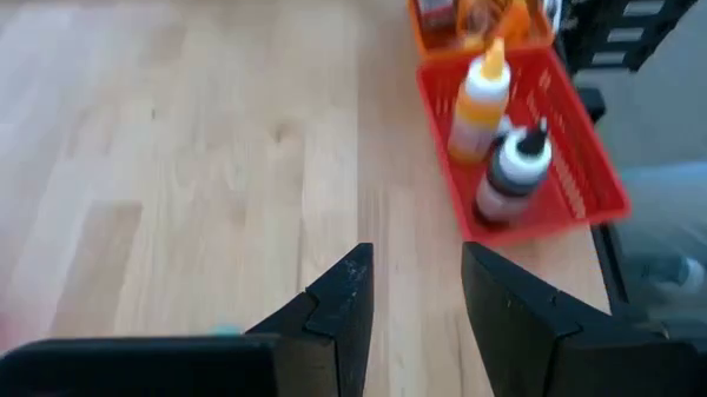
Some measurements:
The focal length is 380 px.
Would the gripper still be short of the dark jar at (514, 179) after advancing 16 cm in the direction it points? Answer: no
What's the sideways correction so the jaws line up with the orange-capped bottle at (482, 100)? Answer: From here, 6 cm to the right.
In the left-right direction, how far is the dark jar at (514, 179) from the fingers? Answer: 7 cm to the right, approximately.
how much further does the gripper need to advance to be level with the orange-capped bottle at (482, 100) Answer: About 16 cm, forward only.
